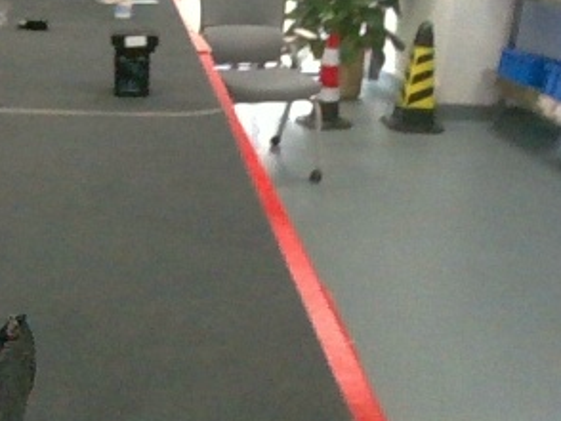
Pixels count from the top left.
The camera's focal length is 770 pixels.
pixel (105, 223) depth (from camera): 1052 mm
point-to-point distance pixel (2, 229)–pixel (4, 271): 122 mm
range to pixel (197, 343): 796 mm
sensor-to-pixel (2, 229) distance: 1005 mm
